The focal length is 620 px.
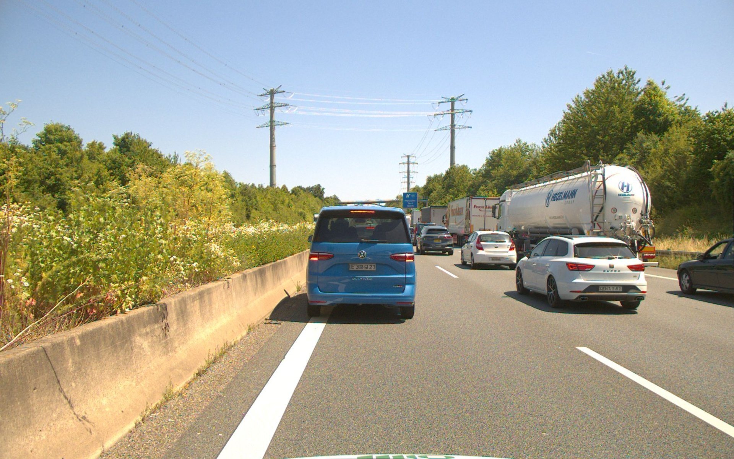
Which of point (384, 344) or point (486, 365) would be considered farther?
point (384, 344)

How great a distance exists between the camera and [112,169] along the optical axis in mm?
66350

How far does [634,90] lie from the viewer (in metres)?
59.4

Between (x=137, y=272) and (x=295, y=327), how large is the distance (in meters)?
4.29

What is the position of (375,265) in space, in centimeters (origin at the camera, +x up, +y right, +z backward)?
(-62, 5, -1011)

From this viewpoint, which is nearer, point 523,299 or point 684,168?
point 523,299

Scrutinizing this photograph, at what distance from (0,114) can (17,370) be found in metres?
1.44

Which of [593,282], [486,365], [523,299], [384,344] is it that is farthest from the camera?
[523,299]

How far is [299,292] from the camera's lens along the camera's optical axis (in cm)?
1460

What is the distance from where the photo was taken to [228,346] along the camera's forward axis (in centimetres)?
746

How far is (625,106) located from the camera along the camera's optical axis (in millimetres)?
54455

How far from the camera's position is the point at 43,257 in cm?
525

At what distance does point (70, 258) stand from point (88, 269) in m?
0.31

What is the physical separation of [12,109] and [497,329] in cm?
743

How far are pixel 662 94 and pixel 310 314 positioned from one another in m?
52.6

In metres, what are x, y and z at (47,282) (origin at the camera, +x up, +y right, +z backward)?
(-0.43, -2.60, -4.92)

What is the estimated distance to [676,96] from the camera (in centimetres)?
5726

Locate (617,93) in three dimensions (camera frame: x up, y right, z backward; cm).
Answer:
(1131, 2195, -5548)

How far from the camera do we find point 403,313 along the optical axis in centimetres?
1045

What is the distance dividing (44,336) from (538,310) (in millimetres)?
9677

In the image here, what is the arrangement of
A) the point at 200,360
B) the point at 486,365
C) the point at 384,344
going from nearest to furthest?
the point at 200,360, the point at 486,365, the point at 384,344

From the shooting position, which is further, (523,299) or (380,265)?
(523,299)

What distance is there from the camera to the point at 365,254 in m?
10.0
